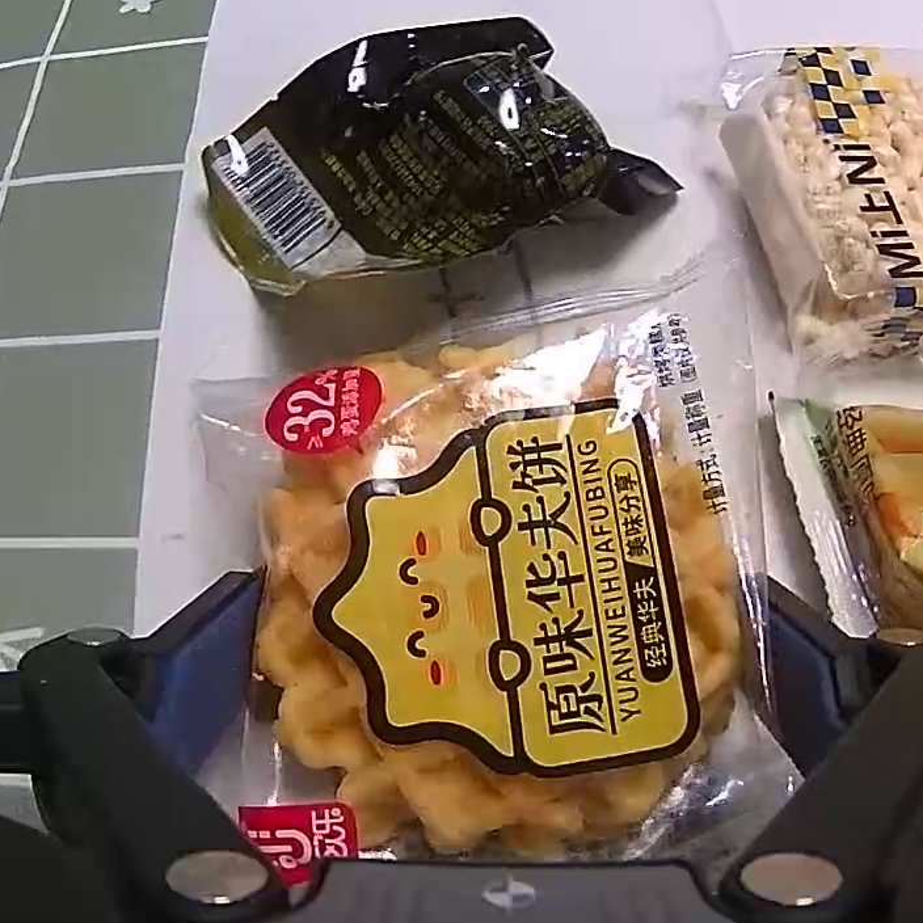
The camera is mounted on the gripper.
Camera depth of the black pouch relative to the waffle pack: farther.
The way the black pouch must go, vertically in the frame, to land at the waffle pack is down.
